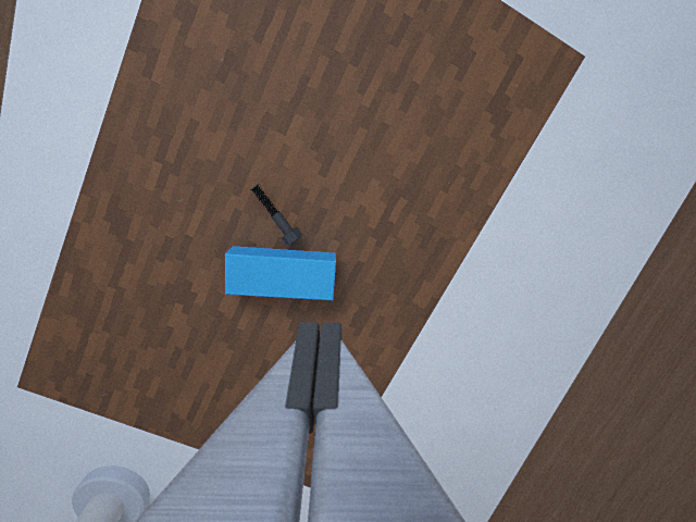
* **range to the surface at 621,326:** 151 cm
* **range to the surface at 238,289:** 39 cm
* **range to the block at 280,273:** 39 cm
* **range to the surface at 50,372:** 44 cm
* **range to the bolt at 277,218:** 39 cm
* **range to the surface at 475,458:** 52 cm
